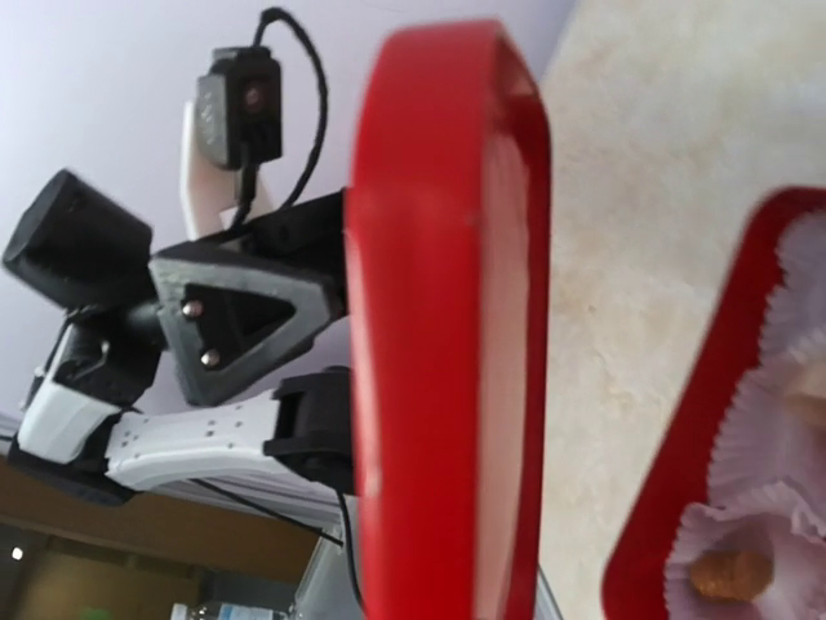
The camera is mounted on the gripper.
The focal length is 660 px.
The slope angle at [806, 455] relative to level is 8°.
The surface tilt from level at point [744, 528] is 30°.
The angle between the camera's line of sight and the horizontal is 17°.
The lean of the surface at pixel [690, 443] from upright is 4°.
